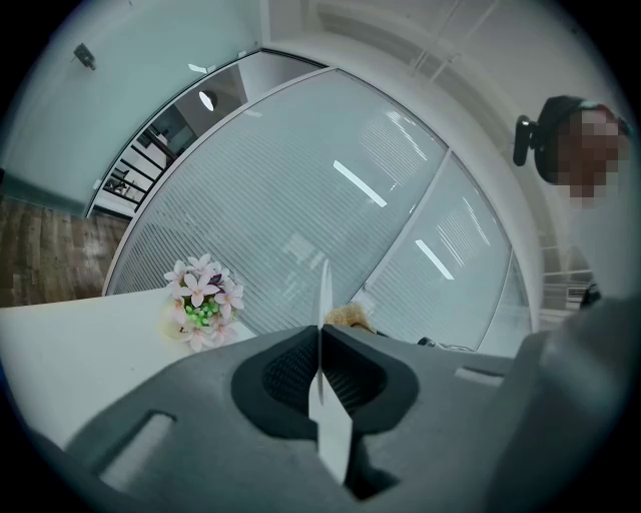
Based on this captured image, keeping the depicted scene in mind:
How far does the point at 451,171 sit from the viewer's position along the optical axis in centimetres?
77.4

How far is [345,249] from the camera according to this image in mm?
635

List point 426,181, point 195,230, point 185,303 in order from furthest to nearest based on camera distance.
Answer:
point 426,181 > point 195,230 > point 185,303

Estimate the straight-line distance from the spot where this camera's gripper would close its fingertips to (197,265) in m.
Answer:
0.312

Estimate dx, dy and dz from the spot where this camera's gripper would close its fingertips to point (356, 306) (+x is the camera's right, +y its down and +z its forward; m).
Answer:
(0.047, 0.027, 0.109)

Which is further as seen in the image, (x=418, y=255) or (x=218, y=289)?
(x=418, y=255)

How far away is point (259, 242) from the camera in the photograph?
59.5cm

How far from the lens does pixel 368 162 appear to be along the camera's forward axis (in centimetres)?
69.1

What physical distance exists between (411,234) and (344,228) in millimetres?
346

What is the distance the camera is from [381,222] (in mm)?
667

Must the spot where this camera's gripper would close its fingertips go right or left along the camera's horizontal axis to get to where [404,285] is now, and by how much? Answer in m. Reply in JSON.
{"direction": "right", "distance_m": 0.386}

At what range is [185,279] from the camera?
221 mm

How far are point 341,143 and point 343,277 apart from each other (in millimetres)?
673

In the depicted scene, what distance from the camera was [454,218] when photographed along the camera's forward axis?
0.731 metres

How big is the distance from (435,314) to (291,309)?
736mm

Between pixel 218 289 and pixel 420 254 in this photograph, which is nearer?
pixel 218 289

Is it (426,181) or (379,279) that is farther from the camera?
(426,181)

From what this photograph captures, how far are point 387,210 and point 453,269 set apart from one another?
0.529 m

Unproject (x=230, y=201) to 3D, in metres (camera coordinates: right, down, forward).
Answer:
(-0.392, -0.227, 0.593)

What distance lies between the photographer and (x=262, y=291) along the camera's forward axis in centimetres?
57.9

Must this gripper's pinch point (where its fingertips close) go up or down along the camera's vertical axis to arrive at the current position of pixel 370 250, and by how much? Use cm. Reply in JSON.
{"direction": "up", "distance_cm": 6.4}

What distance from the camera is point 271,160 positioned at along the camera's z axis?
63.0 centimetres

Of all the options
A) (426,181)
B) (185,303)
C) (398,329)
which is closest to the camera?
(185,303)

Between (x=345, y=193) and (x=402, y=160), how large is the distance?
442 mm

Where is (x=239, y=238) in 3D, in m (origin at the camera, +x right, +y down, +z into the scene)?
(-0.333, -0.060, 0.585)

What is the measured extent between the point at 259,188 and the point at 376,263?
24.02 inches

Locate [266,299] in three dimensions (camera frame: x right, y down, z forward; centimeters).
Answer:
(-21.4, 18.5, 57.8)
